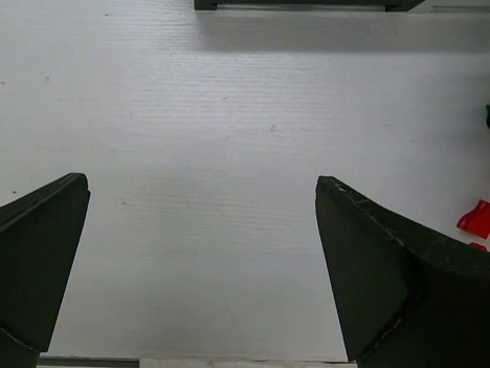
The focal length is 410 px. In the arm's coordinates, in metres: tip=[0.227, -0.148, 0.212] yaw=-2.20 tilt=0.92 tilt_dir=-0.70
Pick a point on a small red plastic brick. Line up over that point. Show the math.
Small red plastic brick: pixel (479, 220)
Where the gripper would land: (190, 164)
Error right in the picture ≈ 0.249 m
Error up in the picture ≈ -0.049 m
Picture right, in the arm's axes = (cos(yaw), sin(yaw)) = (cos(-2.20), sin(-2.20)) = (-0.589, -0.808)
Picture up, in the arm's axes = (-sin(yaw), cos(yaw)) = (0.808, -0.589)
Move = error right × picture right + error up × picture up = 0.249 × (-0.589, -0.808) + (-0.049) × (0.808, -0.589) = (-0.186, -0.172) m
Goal = tip + move = (0.227, -0.148) + (-0.186, -0.172) = (0.041, -0.320) m
Length of the move = √((-0.186)² + (-0.172)²) = 0.253 m
Lined up to begin with (within 0.02 m)? 0.253 ≥ 0.02, so no
